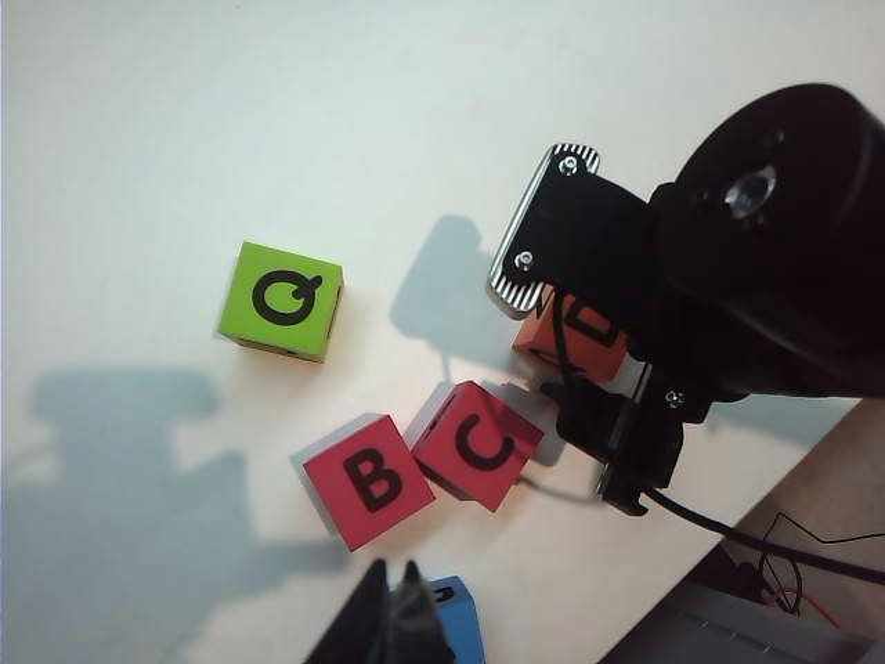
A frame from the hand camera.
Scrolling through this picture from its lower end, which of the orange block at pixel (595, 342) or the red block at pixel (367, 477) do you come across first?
The red block
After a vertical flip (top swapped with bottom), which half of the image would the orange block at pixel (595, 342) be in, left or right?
Right
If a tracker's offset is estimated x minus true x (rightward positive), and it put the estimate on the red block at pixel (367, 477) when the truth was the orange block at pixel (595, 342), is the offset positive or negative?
Negative
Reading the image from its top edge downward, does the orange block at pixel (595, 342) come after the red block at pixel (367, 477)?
No
